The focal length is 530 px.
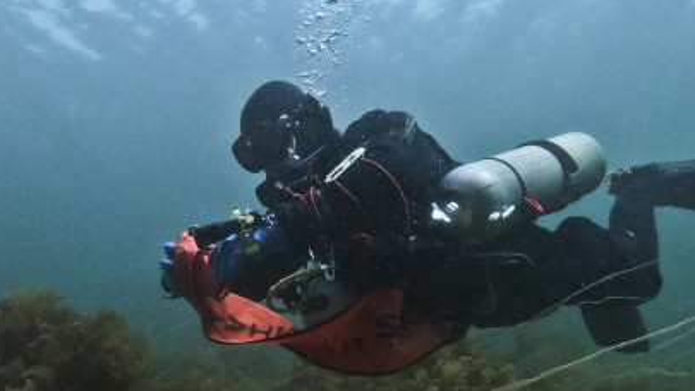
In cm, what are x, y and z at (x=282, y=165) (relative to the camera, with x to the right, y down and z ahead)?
(-46, -19, 392)

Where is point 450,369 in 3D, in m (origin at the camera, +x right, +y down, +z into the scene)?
(0.97, 1.64, 4.80)

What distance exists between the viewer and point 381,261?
3314 mm

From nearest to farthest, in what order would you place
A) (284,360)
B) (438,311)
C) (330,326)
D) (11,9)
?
1. (330,326)
2. (438,311)
3. (284,360)
4. (11,9)

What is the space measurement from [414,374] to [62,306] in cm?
311

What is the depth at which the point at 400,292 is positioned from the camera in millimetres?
3326

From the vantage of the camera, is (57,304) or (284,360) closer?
(57,304)

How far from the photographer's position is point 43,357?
3690 mm

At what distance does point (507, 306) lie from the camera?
3.78 m

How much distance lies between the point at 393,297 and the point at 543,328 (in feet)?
15.3

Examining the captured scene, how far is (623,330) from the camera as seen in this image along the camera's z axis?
432 centimetres

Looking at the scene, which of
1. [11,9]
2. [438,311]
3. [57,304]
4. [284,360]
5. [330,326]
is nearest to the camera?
[330,326]

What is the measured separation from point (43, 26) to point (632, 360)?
1361 inches

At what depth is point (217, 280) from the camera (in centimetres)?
282

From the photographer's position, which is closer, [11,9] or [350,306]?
[350,306]

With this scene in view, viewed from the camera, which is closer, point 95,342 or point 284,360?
point 95,342

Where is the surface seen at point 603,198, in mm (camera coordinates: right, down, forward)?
(37732, 684, 76466)

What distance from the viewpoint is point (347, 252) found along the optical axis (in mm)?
3131

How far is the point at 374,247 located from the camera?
3172 mm

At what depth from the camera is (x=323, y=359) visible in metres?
2.93

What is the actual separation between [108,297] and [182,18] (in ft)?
92.1

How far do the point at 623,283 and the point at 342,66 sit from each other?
3095 centimetres

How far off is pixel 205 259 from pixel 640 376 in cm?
567
